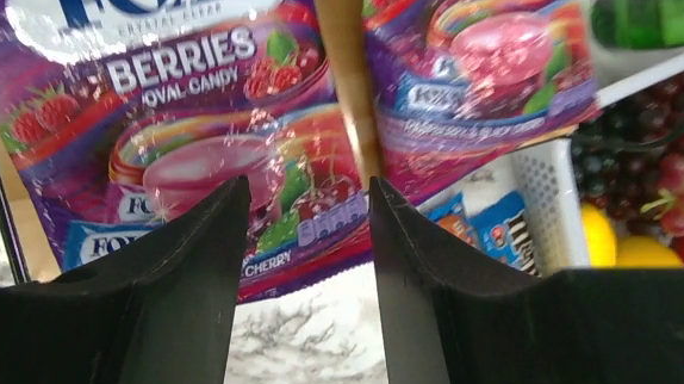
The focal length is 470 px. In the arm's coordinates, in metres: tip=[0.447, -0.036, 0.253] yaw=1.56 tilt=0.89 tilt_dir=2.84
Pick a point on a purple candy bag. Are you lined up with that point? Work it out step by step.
Purple candy bag: at (150, 63)
Where the gripper would land if lowered straight down: (283, 174)
Gap right in the image ~ -0.046 m
Gap up in the image ~ 0.042 m
Image right, in the arm's axes = (cos(yaw), sin(yaw)) = (cos(1.56), sin(1.56)) = (0.011, 1.000)
Image up, in the arm's axes = (-sin(yaw), cos(yaw)) = (-1.000, 0.011)
Move = gap right * image right + gap up * image up = -0.046 * (0.011, 1.000) + 0.042 * (-1.000, 0.011) = (-0.043, -0.046) m
New position = tip + move = (0.447, -0.036) + (-0.043, -0.046) = (0.404, -0.082) m
Length of the move = sqrt((-0.043)**2 + (-0.046)**2) = 0.063 m
Lined up (within 0.02 m)? 0.063 >= 0.02, so no
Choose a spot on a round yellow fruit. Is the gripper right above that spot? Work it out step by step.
Round yellow fruit: at (638, 251)
Where the gripper would land if lowered straight down: (283, 174)
Gap right in the image ~ 0.378 m
Gap up in the image ~ -0.111 m
Image right, in the arm's axes = (cos(yaw), sin(yaw)) = (cos(1.56), sin(1.56)) = (0.011, 1.000)
Image up, in the arm's axes = (-sin(yaw), cos(yaw)) = (-1.000, 0.011)
Move = gap right * image right + gap up * image up = 0.378 * (0.011, 1.000) + (-0.111) * (-1.000, 0.011) = (0.115, 0.377) m
New position = tip + move = (0.447, -0.036) + (0.115, 0.377) = (0.562, 0.341) m
Length of the move = sqrt(0.115**2 + 0.377**2) = 0.394 m
Lined up (within 0.02 m)? 0.394 >= 0.02, so no
